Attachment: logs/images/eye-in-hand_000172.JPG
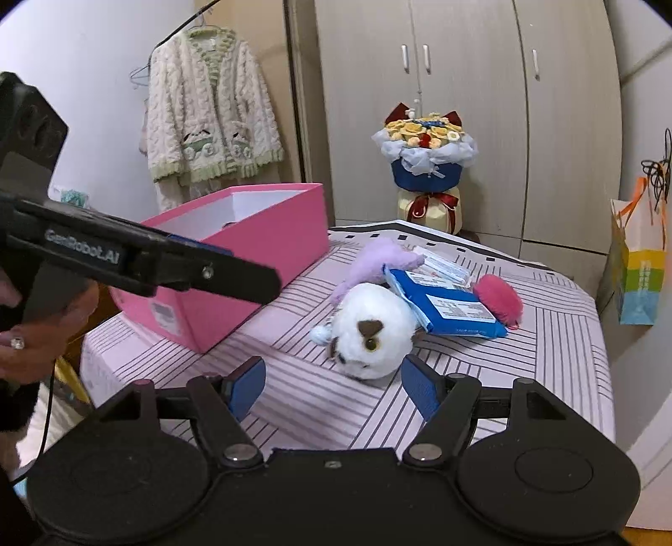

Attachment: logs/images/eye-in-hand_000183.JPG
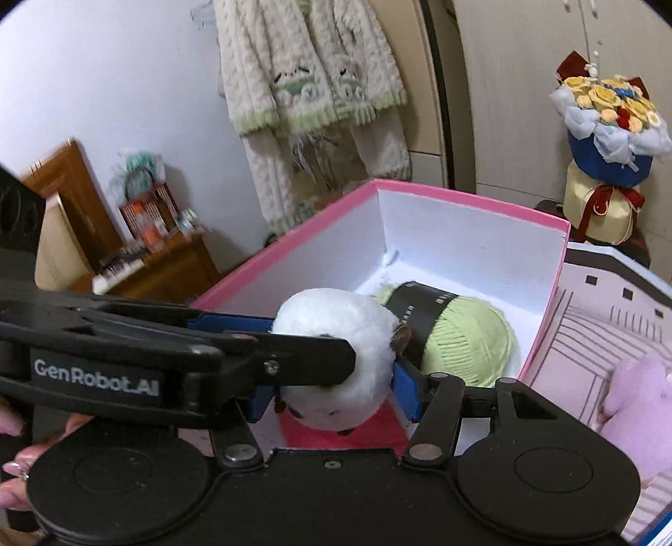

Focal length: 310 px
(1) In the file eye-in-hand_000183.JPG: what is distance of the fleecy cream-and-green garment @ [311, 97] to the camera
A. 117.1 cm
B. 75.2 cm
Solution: B
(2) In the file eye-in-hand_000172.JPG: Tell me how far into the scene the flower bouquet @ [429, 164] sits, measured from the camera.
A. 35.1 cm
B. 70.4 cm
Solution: B
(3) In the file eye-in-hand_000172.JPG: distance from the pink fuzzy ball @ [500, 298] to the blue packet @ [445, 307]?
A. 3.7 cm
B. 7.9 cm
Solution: B
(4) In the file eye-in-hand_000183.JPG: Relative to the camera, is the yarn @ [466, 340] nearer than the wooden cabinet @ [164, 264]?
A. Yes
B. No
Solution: A
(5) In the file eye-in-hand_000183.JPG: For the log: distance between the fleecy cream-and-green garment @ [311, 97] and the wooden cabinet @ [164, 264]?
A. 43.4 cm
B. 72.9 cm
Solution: B
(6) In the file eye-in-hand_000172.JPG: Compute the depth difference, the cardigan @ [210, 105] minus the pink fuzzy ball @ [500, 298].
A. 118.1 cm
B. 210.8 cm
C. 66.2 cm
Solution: C
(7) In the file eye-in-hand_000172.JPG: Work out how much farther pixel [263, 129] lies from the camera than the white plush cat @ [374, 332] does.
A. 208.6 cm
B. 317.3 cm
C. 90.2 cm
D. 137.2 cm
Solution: C
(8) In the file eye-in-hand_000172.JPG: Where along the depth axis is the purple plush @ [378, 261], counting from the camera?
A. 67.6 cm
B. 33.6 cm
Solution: B
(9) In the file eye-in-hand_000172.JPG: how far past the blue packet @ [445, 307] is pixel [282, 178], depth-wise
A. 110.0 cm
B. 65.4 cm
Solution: A
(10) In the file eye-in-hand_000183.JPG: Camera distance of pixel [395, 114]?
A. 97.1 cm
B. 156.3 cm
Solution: A
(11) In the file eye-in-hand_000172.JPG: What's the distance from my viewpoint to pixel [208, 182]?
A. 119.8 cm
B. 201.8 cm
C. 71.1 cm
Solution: A
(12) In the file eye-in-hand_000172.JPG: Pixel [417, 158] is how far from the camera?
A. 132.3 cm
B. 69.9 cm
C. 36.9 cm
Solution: B
